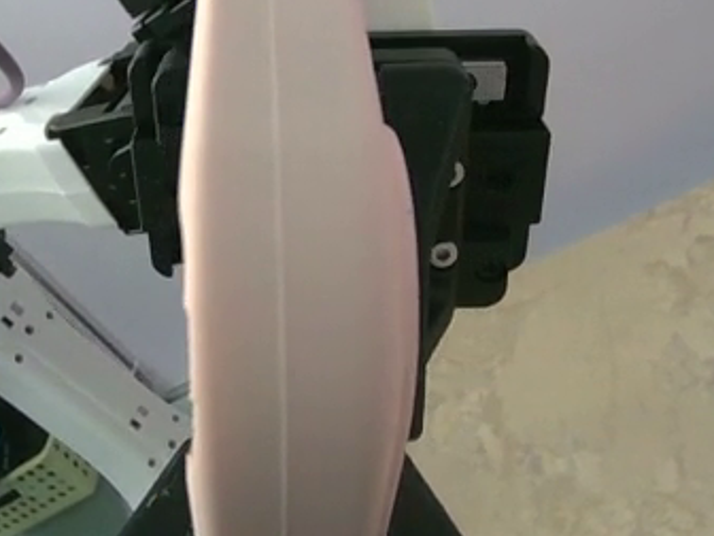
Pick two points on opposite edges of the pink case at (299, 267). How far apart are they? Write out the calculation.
Real size ~ 1.5 cm
Opposite edges: (185, 271), (414, 264)
Apparent size = sqrt((414 - 185)**2 + (271 - 264)**2) = 229 px
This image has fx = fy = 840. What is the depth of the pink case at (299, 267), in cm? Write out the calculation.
Depth = focal length * real size / apparent size = 840 * 1.5 / 229 = 5.5 cm
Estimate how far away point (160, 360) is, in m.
0.963
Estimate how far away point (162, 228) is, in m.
0.220
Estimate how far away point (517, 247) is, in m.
0.218
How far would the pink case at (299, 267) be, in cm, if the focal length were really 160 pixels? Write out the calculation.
Depth = focal length * real size / apparent size = 160 * 1.5 / 229 = 1.0 cm
